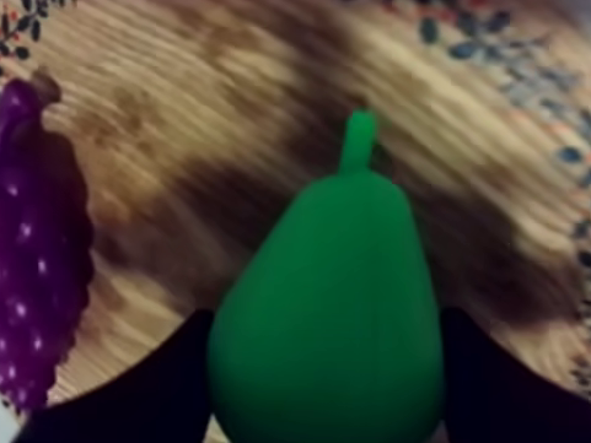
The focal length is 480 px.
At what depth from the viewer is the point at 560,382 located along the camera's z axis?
13.8cm

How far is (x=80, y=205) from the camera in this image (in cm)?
16.0

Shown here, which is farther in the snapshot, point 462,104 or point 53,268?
point 53,268

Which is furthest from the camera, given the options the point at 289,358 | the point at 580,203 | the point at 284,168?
the point at 284,168

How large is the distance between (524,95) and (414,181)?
3.9 centimetres

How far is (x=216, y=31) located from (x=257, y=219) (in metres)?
0.058

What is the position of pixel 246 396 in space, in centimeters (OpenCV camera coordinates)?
(-1.1, 3.7, 9.6)

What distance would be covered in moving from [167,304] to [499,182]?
0.398 feet

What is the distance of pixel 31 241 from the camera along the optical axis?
0.450 ft

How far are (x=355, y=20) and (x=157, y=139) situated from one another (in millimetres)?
72

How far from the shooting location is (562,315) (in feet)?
0.429

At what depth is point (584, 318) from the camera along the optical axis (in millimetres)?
128

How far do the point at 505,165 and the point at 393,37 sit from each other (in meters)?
0.046

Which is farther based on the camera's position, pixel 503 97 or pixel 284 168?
pixel 284 168

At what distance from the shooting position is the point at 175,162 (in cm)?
14.9

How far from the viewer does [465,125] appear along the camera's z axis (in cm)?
12.0

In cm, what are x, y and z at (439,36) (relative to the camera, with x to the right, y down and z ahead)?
(3.6, -4.8, 11.2)

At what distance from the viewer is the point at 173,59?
5.31 inches

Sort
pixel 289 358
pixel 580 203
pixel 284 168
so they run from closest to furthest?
pixel 289 358
pixel 580 203
pixel 284 168

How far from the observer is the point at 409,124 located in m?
0.125

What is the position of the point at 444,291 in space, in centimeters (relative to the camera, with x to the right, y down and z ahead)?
(4.6, 2.2, 14.2)

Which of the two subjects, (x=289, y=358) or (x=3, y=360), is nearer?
(x=289, y=358)
